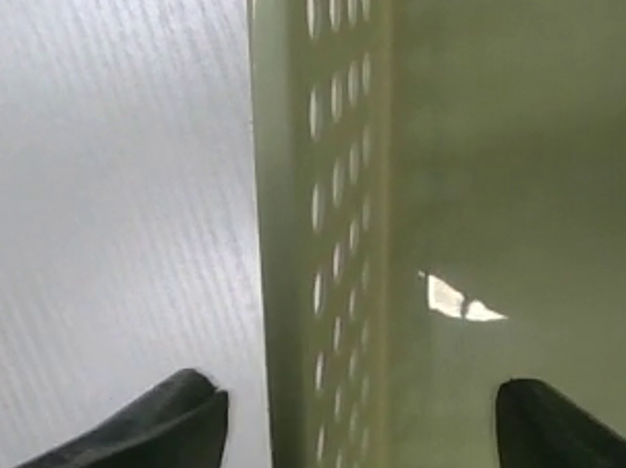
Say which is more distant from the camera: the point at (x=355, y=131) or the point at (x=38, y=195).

The point at (x=38, y=195)

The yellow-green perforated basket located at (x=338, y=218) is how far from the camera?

14.3 cm

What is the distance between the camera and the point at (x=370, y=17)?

15.7 cm

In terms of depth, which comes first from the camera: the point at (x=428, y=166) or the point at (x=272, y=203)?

The point at (x=272, y=203)

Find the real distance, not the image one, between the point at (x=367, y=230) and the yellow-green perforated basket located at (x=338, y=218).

2.4 cm

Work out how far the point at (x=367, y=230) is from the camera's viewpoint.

16.6 cm

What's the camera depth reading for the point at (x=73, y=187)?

21.3 cm

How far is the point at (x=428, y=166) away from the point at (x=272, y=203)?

7.0 cm

